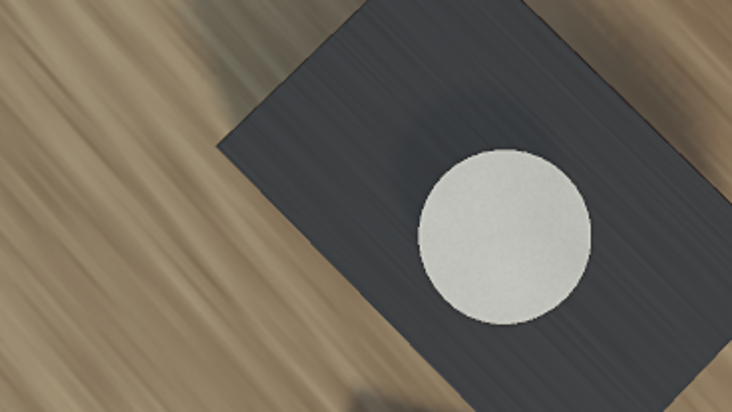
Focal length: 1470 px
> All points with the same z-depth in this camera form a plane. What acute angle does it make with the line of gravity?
83°
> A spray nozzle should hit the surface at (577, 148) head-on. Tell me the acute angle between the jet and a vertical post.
0°
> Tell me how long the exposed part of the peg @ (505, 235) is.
17 millimetres
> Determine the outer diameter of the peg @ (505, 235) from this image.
34 millimetres
